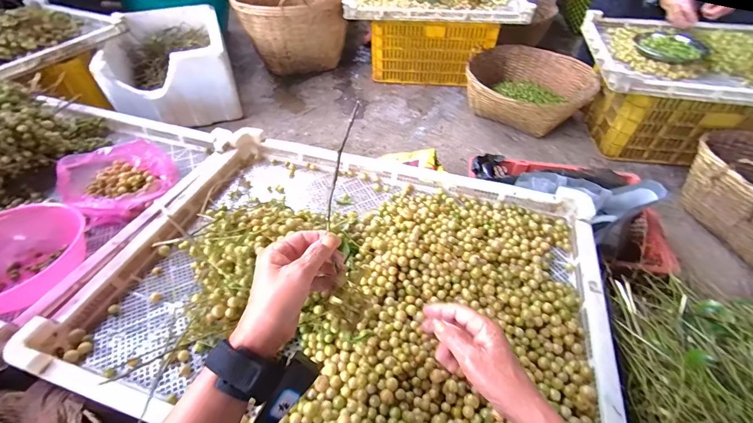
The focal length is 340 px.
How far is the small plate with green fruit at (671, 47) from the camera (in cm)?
112.6
